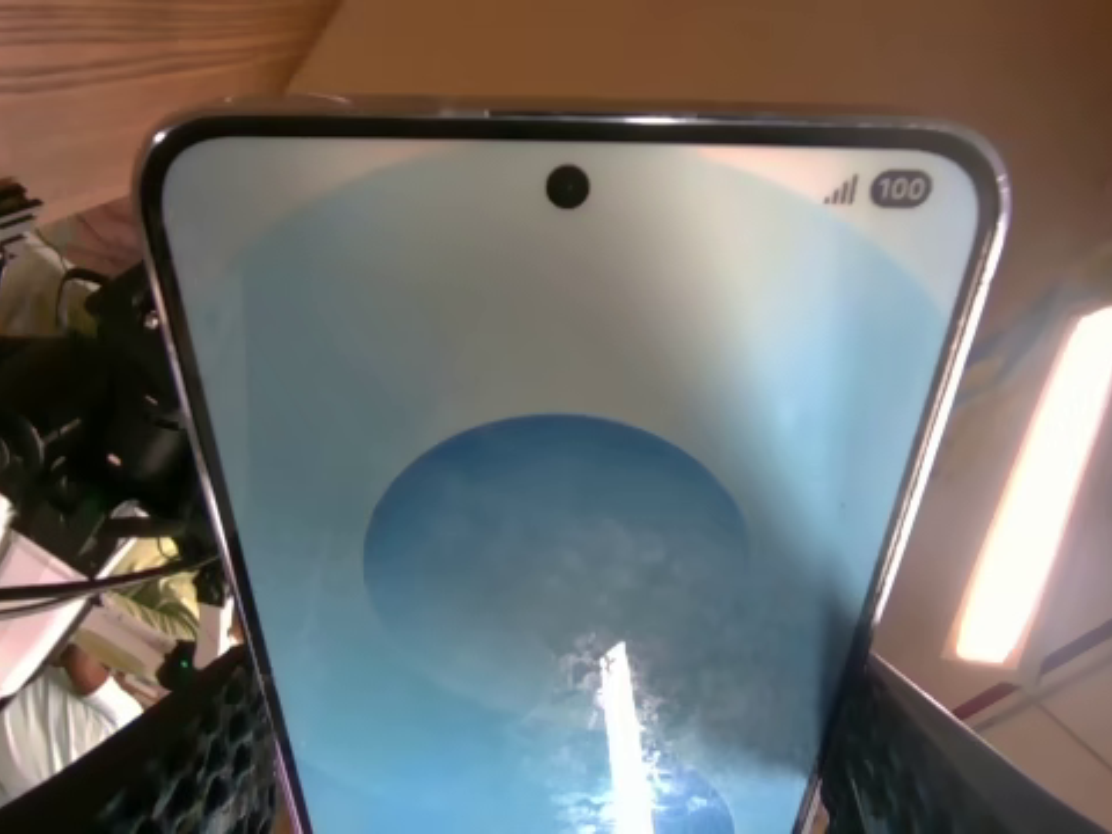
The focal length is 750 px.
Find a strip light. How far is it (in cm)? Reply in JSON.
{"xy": [1020, 552], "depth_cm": 181.1}
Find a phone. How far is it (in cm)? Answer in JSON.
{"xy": [566, 339], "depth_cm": 6.7}
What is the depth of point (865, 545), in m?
0.077
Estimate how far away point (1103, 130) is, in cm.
75.6
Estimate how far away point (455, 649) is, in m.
0.084
